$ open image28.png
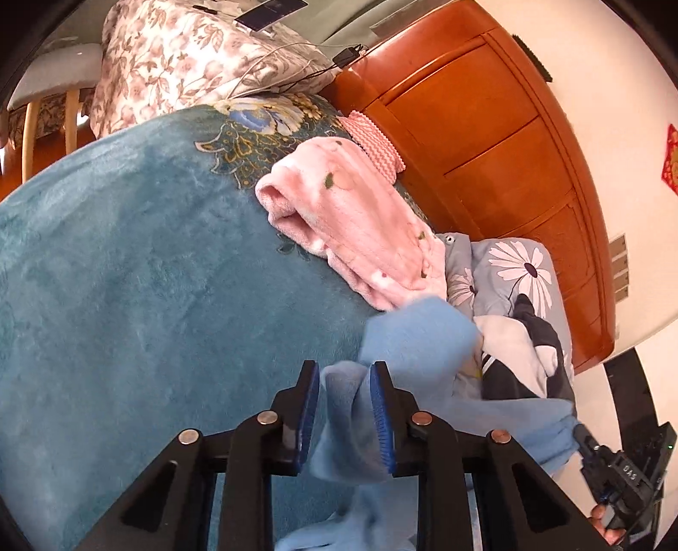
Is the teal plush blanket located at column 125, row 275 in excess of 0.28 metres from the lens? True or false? false
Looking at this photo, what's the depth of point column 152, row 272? 0.167 metres, roughly.
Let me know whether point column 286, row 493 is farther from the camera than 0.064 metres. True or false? true
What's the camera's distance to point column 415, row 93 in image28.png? 0.566 metres, roughly.
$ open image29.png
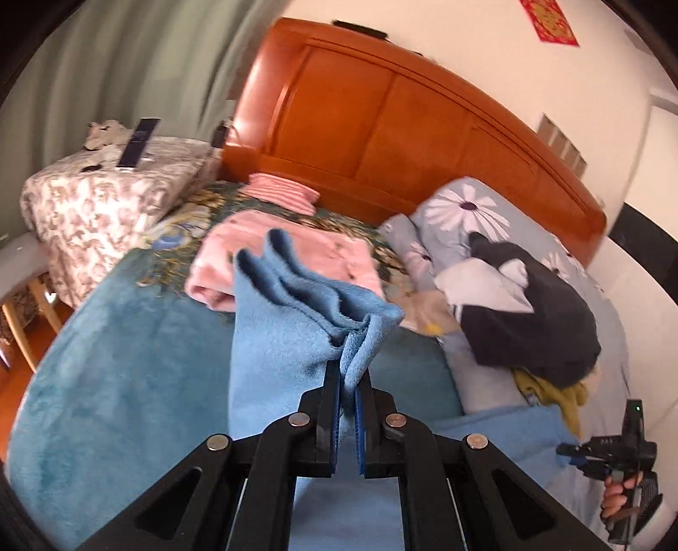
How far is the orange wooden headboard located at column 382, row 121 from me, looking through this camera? About 0.677 metres from the camera.
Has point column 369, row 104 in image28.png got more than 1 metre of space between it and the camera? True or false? false
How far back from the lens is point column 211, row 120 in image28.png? Somewhere near 0.282 metres.
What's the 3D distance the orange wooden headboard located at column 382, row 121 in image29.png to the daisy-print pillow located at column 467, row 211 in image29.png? About 0.361 metres apart.
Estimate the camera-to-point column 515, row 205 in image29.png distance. Roughly 0.802 metres.
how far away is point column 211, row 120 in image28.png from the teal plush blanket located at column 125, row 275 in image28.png roughly 0.250 metres
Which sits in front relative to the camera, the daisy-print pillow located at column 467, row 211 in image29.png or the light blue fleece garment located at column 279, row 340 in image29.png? The light blue fleece garment is closer to the camera.
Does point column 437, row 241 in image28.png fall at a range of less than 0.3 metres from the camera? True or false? false
